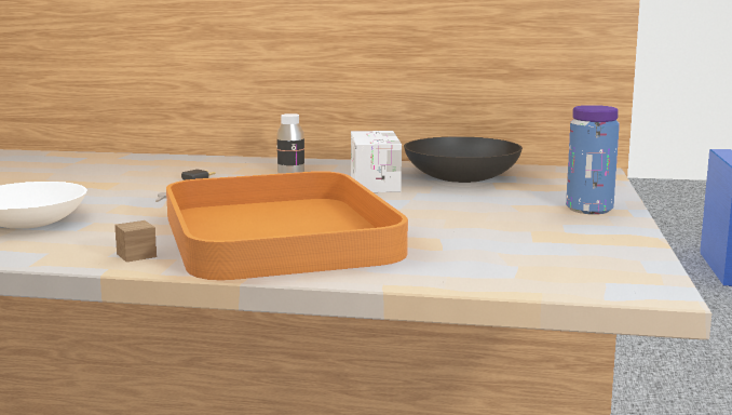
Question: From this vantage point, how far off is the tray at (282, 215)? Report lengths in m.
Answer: around 1.17m

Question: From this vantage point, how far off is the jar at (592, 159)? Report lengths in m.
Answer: around 1.17m

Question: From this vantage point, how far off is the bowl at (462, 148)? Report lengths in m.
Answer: around 1.49m

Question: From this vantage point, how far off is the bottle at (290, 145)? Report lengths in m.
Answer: around 1.43m

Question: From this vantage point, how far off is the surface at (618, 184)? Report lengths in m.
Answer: around 1.37m

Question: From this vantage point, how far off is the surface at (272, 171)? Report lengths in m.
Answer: around 1.46m

